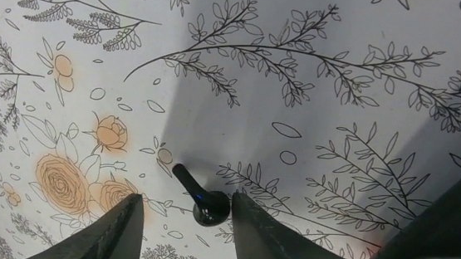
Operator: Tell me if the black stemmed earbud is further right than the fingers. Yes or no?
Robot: Yes
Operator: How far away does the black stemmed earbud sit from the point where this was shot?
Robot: 15.6 cm
